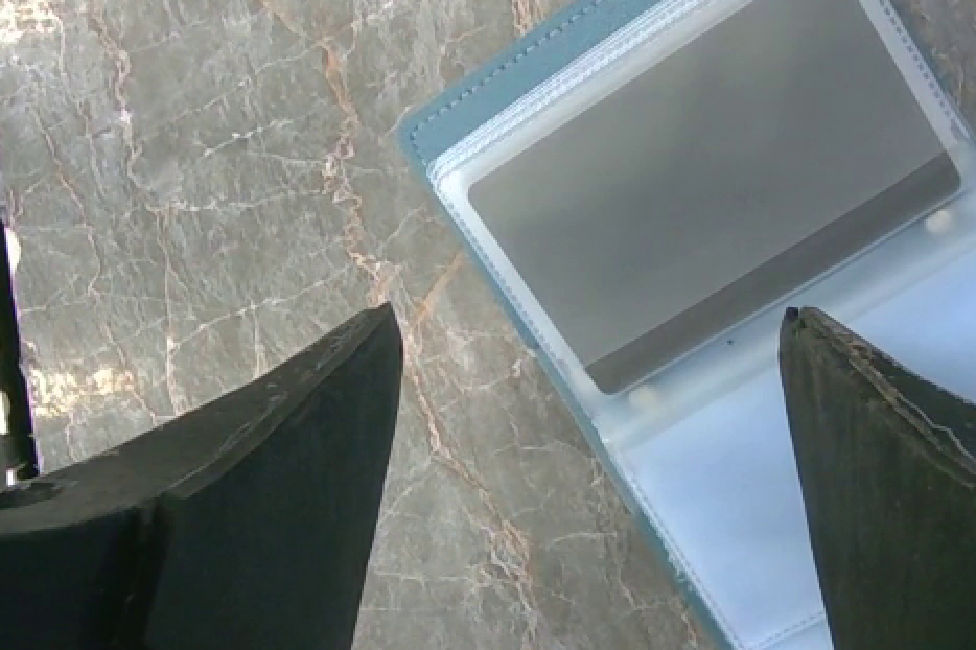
Give me the side offset to the card holder located at (x=703, y=164), measured from the fingertips.
A: right by 2.3 cm
B: left by 2.3 cm
A: right by 2.3 cm
if the hand moves 3 cm straight ahead, does it still fall short of the card holder located at (x=703, y=164)
A: No
B: Yes
B: Yes
